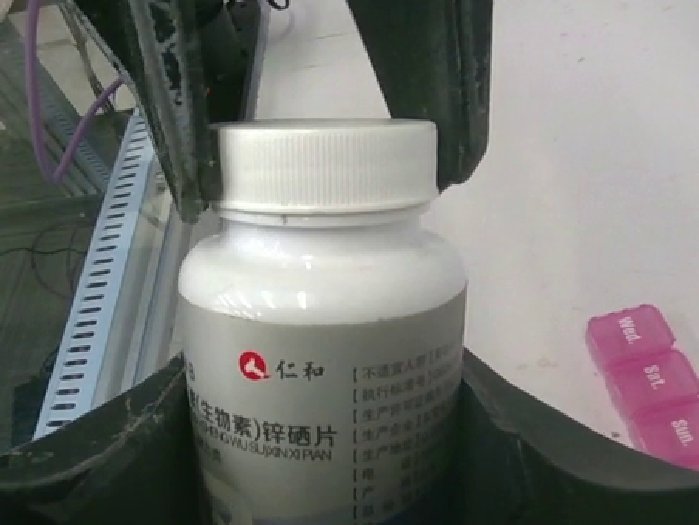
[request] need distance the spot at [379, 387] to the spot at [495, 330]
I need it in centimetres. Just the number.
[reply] 29.1
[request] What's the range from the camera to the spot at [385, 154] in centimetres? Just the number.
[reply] 8.8
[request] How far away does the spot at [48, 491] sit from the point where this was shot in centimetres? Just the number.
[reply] 5.7
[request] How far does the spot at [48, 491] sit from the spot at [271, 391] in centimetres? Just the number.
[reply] 3.8
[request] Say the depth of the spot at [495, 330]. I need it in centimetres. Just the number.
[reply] 36.9
